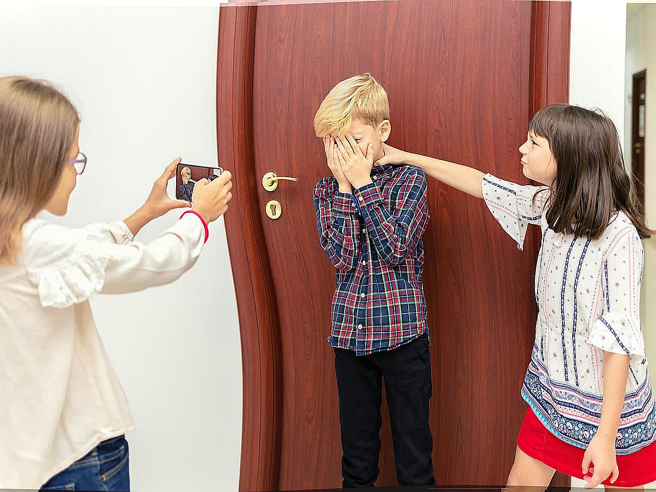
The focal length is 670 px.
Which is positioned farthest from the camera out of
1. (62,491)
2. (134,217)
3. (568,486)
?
(568,486)

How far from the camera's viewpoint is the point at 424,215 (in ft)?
4.91

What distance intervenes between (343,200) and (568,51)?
2.03ft

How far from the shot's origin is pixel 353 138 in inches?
58.3

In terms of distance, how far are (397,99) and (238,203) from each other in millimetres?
490

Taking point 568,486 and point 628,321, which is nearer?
point 628,321

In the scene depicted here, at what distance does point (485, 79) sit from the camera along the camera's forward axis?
161 cm

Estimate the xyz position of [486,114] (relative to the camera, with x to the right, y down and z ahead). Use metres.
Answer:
(0.38, -0.32, 1.61)

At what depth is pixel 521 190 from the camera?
1437 millimetres

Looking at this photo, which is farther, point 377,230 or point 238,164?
point 238,164

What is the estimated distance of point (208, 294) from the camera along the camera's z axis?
186 cm

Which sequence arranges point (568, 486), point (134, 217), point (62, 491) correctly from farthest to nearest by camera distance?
point (568, 486), point (134, 217), point (62, 491)

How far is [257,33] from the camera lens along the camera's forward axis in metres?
1.76

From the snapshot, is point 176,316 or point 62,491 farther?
point 176,316

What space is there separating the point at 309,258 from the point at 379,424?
0.47m

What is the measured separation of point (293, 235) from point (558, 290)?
2.34ft

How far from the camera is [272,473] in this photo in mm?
1858

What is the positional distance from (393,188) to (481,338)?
490 mm

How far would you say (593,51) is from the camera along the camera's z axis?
5.04ft

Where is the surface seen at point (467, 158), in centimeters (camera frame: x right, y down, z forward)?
(34, -21, 163)

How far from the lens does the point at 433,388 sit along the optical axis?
1761 millimetres

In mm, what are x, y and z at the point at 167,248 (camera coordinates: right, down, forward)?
(-260, 3, 1084)

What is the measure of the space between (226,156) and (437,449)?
0.95 m
